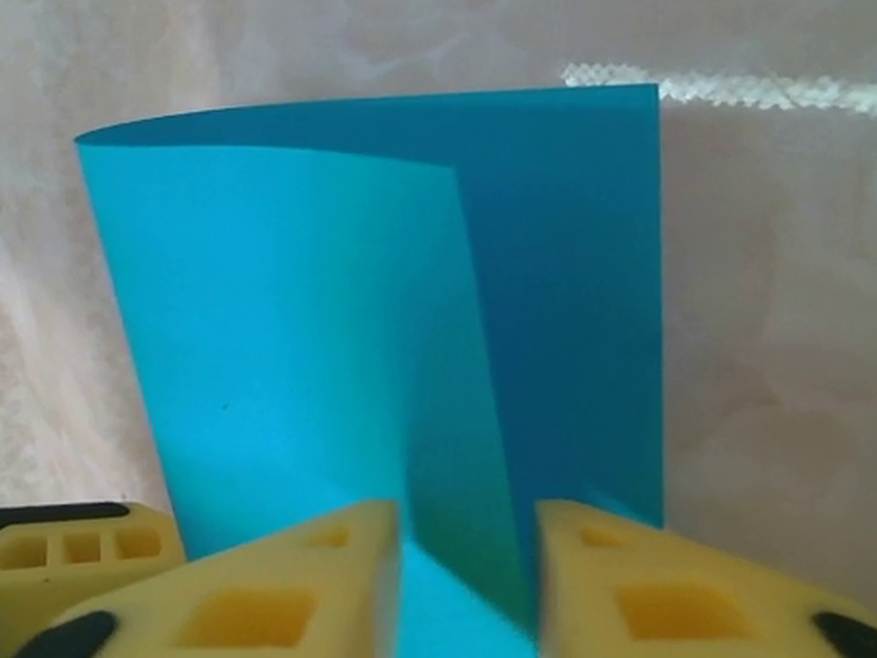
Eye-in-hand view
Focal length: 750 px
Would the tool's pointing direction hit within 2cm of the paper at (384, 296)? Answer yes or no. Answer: No
